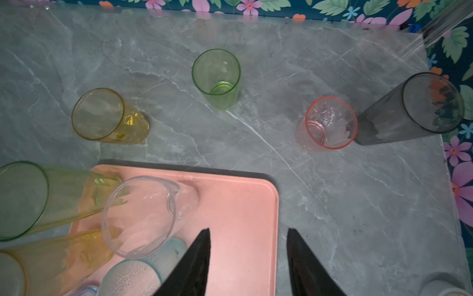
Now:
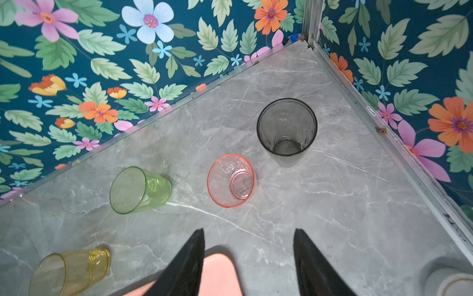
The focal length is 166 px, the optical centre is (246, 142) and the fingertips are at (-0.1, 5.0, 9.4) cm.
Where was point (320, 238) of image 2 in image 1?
[360, 215]
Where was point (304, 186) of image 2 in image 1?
[365, 167]
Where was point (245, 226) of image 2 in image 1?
[298, 171]
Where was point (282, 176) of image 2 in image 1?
[349, 149]
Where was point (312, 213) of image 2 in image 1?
[362, 193]
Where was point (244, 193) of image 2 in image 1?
[307, 143]
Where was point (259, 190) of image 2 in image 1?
[323, 148]
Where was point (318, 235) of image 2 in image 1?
[360, 212]
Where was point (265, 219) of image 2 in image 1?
[319, 176]
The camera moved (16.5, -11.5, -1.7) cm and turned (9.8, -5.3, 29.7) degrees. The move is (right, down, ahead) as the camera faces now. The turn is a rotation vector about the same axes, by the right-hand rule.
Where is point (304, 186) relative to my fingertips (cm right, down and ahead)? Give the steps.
Same point in image 1: (365, 167)
Lens distortion: small
Without the rotation = (365, 167) rotated by (-9.8, 5.3, -29.7) degrees = (394, 126)
Shift in x = 394 − 304 = 90 px
Pixels from centre = 394 − 246 = 148 px
Depth = (focal length × move right − pixels from centre × move ahead) / shift = (166 × 16.5 − 148 × (-1.7)) / 90 = (2739 − (-251.6)) / 90 = 2990.6 / 90 = 33.2 cm
Right of the camera ≈ 11.4 cm
Down from the camera ≈ 8.2 cm
From the fingertips = (right, down, depth) − fingertips = (11.4, 8.2, 33.2) − (-0.1, 5.0, 9.4) = (11.5, 3.2, 23.8) cm
Between the fingers? no
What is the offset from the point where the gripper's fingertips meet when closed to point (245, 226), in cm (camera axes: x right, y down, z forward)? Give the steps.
Same point in image 1: (298, 171)
Lens distortion: small
Without the rotation = (298, 171) rotated by (-9.8, 5.3, -29.7) degrees = (332, 165)
Shift in x = 332 − 245 = 87 px
Pixels from centre = 332 − 246 = 86 px
Depth = (focal length × move right − pixels from centre × move ahead) / shift = (166 × 16.5 − 86 × (-1.7)) / 87 = (2739 − (-146.2)) / 87 = 2885.2 / 87 = 33.2 cm
Right of the camera ≈ -0.3 cm
Down from the camera ≈ 15.6 cm
From the fingertips = (right, down, depth) − fingertips = (-0.3, 15.6, 33.2) − (-0.1, 5.0, 9.4) = (-0.2, 10.6, 23.8) cm
Between the fingers? no
